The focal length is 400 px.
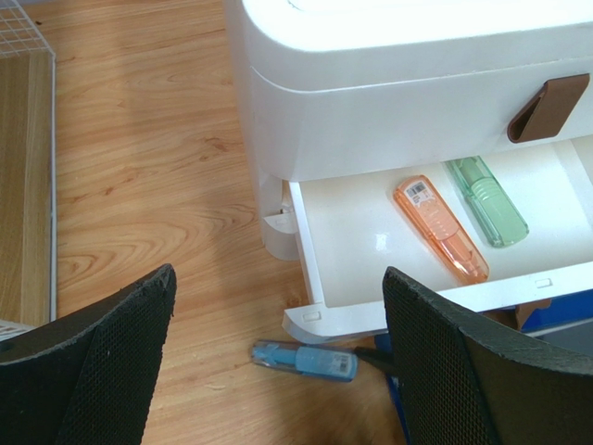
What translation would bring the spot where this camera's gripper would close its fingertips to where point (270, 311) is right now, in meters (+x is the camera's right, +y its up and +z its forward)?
(-0.016, -0.057, 0.196)

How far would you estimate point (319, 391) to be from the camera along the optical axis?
32.4 cm

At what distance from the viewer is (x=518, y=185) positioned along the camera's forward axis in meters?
0.301

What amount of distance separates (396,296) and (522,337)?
4.6cm

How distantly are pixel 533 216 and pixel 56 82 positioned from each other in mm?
470

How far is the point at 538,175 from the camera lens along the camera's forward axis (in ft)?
1.003

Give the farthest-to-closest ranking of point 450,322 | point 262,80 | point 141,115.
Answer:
point 141,115 > point 262,80 > point 450,322

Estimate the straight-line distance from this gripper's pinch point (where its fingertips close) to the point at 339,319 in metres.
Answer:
0.062

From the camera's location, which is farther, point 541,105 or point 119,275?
point 119,275

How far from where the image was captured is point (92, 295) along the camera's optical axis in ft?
1.118

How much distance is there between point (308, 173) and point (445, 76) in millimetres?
83

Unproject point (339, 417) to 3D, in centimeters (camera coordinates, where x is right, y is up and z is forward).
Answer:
(3.4, -15.6, 31.8)

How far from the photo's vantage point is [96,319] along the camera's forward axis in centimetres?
9.1

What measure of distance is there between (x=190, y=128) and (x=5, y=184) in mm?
181

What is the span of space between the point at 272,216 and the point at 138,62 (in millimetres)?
276

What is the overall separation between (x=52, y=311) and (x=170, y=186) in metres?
0.150

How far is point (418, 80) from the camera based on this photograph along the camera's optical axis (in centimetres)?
16.0

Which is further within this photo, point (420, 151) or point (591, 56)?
point (420, 151)

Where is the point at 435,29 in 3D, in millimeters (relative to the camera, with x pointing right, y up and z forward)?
(48, 67, 141)

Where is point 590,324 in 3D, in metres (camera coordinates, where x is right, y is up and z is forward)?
(0.253, -0.088, 0.350)

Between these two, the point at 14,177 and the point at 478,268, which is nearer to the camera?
the point at 478,268

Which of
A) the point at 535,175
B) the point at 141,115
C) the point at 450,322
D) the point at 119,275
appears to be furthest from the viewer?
the point at 141,115

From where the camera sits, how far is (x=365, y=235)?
0.282 meters

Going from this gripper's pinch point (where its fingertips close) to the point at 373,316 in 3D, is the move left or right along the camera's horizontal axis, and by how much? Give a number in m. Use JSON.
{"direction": "right", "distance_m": 0.045}

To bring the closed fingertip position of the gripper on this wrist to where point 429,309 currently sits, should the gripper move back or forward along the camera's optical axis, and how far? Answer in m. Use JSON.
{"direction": "back", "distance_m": 0.046}

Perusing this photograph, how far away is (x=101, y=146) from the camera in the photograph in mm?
394

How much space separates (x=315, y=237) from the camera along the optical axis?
0.279 meters
